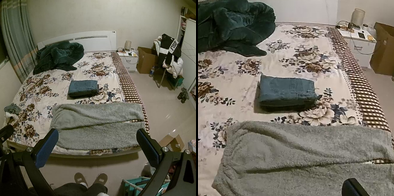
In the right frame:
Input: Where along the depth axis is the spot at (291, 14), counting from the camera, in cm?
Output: I'd say 193.0 centimetres.
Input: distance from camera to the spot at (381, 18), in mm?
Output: The camera is 2109 millimetres from the spot at (381, 18).
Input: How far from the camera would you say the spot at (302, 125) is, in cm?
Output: Somewhere near 90.1 centimetres.
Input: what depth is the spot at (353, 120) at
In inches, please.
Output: Close to 38.0 inches.
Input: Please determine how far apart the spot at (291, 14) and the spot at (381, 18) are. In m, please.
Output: Best guess: 1.233 metres.
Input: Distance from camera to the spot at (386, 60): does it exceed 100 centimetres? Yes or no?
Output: yes
